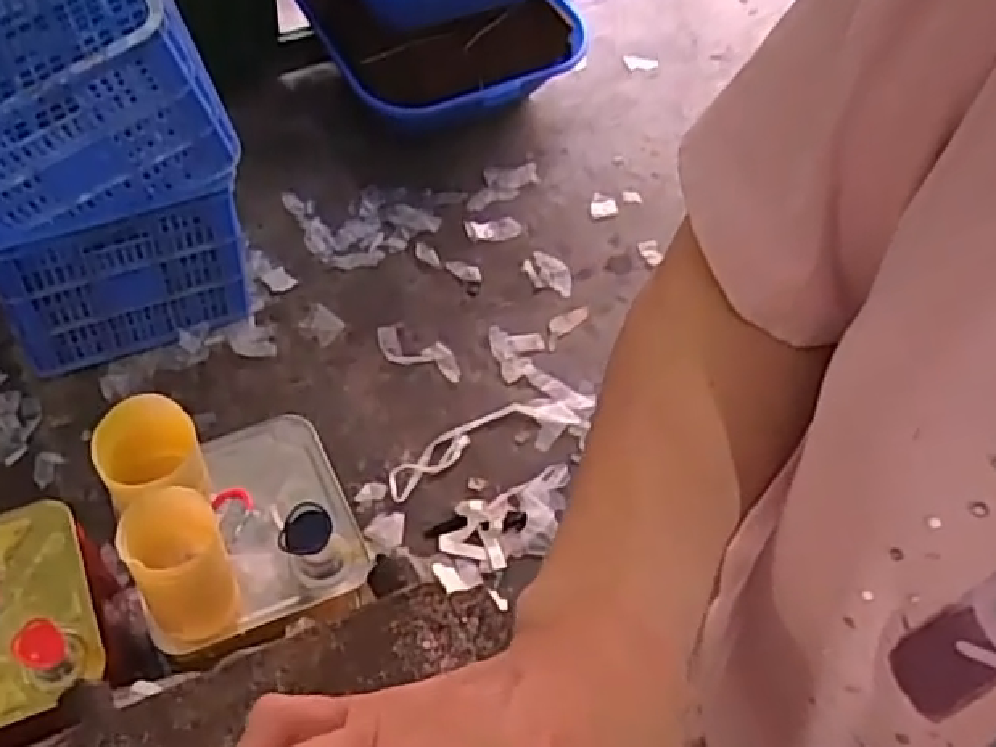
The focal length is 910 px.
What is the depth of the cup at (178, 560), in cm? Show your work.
Endpoints: (152, 489), (205, 648)
Actual size ≈ 16.0 cm
Apparent size = √((205 − 152)² + (648 − 489)²) = 168 px
Distance = focal length × actual size / apparent size = 910 × 16.0 / 168 = 86.7 cm
